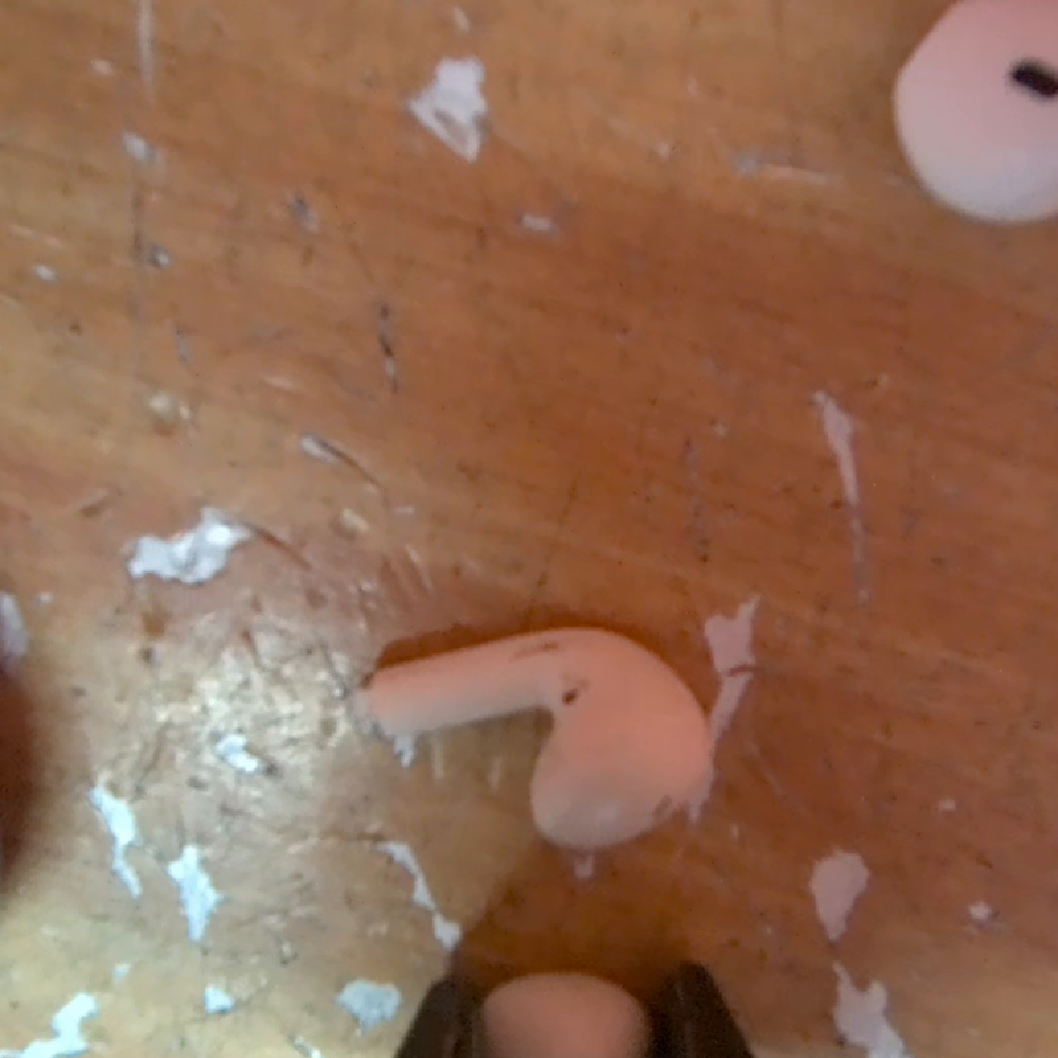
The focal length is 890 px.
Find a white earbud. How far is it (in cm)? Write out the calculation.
Location: (622, 758)
Edge pixels: (454, 652), (688, 803)
Size in pixels = sqrt((688 - 454)^2 + (803 - 652)^2) = 278 px
True size ≈ 2.5 cm
Depth = focal length * true size / size in pixels = 890 * 2.5 / 278 = 8.0 cm
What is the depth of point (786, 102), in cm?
7.4
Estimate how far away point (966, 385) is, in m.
0.080
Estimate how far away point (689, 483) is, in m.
0.082
